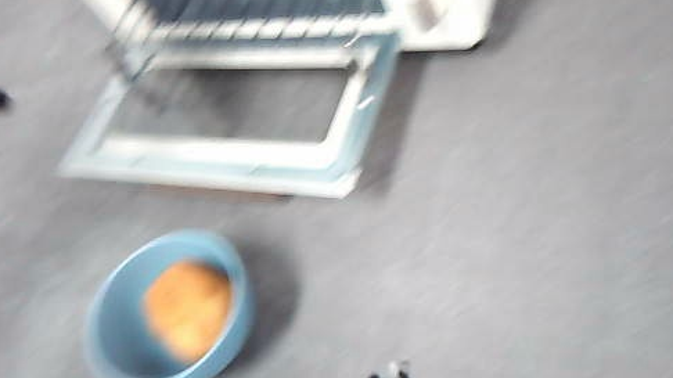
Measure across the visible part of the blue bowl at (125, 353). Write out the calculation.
Physical size ~ 12.4 cm
Edge pixels: (85, 341), (250, 286)
Apparent size = sqrt((250 - 85)**2 + (341 - 286)**2) = 174 px
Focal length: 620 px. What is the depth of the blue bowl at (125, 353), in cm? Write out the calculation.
Distance = focal length * physical size / apparent size = 620 * 12.4 / 174 = 44.2 cm
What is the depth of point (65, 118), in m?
0.668
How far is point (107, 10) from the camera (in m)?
0.595
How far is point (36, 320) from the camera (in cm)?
54.9
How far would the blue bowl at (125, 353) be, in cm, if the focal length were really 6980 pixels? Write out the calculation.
Distance = focal length * physical size / apparent size = 6980 * 12.4 / 174 = 497.4 cm
